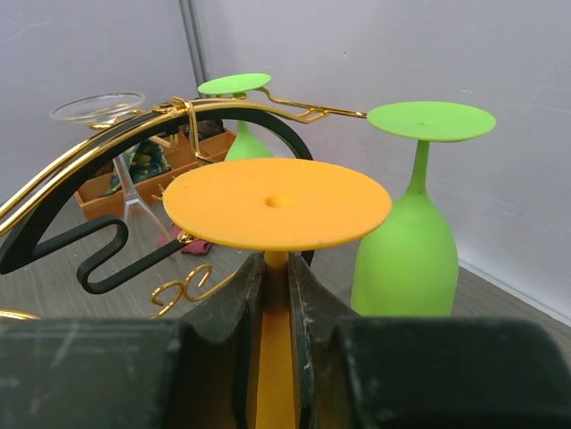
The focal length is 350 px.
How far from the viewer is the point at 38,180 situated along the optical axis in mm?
169

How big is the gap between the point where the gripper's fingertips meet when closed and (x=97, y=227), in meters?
0.111

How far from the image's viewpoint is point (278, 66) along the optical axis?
65.3cm

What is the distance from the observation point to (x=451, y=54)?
1.301 feet

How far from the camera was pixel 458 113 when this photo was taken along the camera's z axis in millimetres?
221

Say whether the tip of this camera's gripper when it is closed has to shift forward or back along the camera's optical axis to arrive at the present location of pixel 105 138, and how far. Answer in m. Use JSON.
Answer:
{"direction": "forward", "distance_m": 0.027}

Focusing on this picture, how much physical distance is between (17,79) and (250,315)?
85.1 cm

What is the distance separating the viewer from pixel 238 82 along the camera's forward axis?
1.162ft

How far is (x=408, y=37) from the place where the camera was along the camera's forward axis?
0.431 meters

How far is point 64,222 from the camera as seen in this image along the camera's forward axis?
0.637m

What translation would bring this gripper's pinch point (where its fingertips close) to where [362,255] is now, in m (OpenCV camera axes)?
(0.067, 0.011, 0.128)

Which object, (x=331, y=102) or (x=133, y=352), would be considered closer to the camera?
(x=133, y=352)

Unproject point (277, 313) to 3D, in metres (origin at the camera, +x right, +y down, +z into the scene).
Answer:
(-0.001, 0.032, 0.119)

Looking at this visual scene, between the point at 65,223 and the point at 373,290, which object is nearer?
the point at 373,290

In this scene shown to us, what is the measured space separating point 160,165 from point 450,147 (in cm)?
50.8

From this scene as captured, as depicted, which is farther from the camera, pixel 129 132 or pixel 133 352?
pixel 129 132

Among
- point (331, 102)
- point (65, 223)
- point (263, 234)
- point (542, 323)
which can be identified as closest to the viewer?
point (263, 234)

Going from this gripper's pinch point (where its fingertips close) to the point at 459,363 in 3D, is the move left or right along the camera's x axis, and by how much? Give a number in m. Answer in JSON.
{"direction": "right", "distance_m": 0.018}

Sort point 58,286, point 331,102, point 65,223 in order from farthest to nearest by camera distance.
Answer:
point 65,223, point 331,102, point 58,286

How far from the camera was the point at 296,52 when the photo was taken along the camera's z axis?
60.0 cm

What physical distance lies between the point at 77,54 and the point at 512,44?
786 mm

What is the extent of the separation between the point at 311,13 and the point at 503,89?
0.312m

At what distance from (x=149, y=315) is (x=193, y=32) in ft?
2.267

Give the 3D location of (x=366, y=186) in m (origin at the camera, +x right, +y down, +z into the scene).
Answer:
(0.030, -0.011, 0.125)

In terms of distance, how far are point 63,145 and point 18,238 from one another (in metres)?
0.743

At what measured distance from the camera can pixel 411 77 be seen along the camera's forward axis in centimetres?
44.7

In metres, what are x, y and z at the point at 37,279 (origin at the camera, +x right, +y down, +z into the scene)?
(-0.363, 0.091, 0.519)
